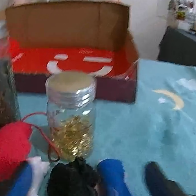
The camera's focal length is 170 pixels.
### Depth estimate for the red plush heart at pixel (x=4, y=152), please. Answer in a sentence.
It's about 11.6 cm away.

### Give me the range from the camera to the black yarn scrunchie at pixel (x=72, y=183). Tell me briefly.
Estimated at 11.2 cm.

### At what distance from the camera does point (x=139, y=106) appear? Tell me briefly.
Maybe 25.4 cm.

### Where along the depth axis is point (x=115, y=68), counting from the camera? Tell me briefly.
About 36.6 cm.

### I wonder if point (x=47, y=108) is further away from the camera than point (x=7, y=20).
No.

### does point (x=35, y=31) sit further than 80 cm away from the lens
No.

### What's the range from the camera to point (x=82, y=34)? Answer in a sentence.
I'd estimate 45.6 cm.

